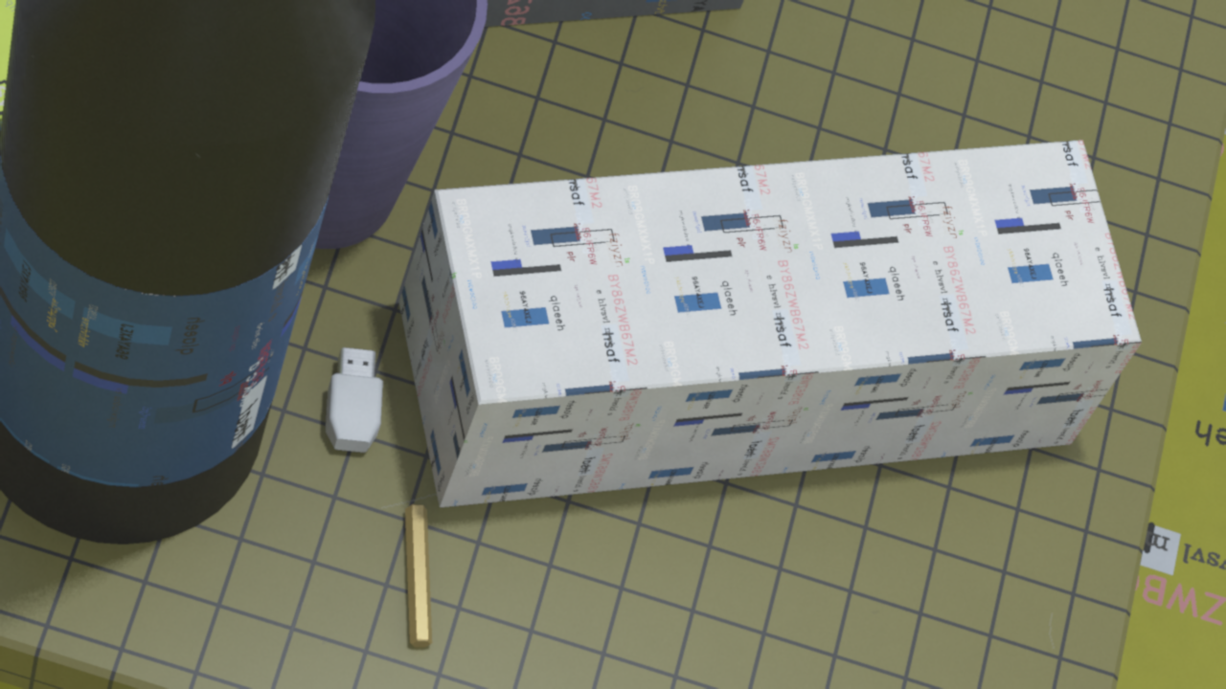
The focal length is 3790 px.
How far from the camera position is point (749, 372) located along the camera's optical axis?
1101mm

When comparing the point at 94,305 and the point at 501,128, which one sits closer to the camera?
the point at 94,305

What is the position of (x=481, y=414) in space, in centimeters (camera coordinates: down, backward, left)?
(2.0, -108.6, 3.8)

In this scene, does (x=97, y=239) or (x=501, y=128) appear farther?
(x=501, y=128)

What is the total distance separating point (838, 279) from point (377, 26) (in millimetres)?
160

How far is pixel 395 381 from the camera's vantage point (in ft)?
3.795

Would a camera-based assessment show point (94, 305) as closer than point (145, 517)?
Yes

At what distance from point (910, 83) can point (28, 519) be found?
1.087ft

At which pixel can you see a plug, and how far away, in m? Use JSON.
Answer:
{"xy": [353, 401], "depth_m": 1.137}

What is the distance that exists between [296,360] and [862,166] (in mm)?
182

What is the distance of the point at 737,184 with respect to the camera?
3.707 feet

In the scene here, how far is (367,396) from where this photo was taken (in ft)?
3.737

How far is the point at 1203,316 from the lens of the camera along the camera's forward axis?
206.4 centimetres

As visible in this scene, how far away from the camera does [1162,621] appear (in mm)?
1971

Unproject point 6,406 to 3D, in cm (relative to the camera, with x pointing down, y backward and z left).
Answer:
(1.7, -107.0, 17.1)

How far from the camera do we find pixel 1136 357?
1.215 metres

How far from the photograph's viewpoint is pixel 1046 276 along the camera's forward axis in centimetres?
113.7

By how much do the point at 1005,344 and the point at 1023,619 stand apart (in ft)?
0.308
